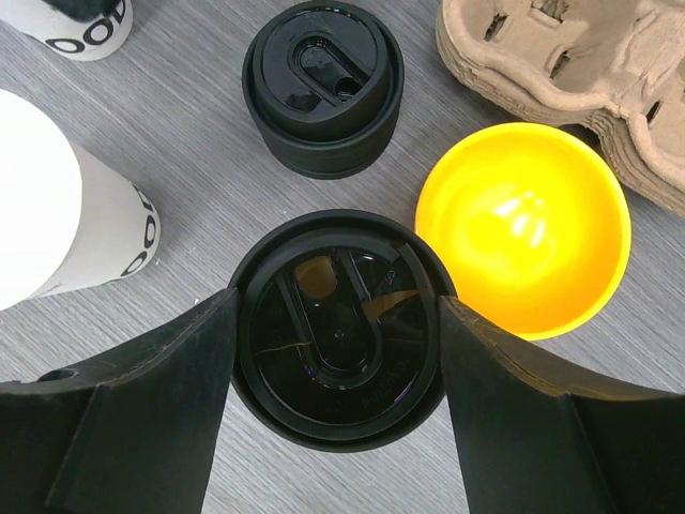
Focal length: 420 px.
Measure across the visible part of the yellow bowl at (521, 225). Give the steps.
True size ≈ 11.1 cm
Edges: (470, 135), (590, 319)
Size in pixels = sqrt((590 - 470)^2 + (319 - 135)^2) = 220 px
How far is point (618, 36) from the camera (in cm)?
21.7
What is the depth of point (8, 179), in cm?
15.3
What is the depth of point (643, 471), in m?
0.05
